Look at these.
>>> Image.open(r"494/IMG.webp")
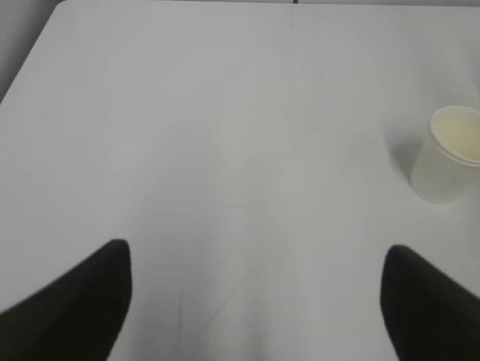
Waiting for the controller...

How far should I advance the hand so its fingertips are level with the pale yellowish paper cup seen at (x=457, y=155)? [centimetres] About 22.7 centimetres
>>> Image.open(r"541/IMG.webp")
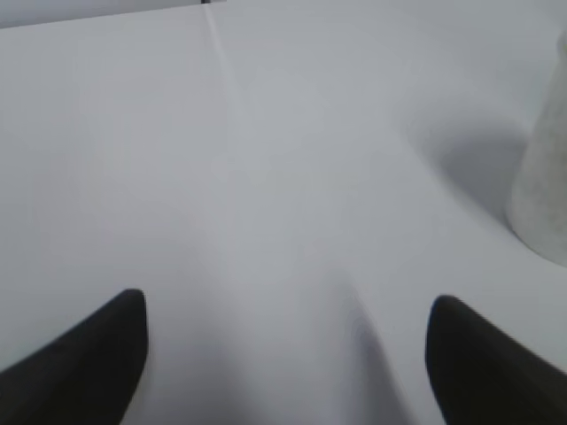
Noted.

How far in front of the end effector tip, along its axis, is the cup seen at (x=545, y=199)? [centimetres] About 5.9 centimetres
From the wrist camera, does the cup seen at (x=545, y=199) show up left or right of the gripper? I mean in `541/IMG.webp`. Right
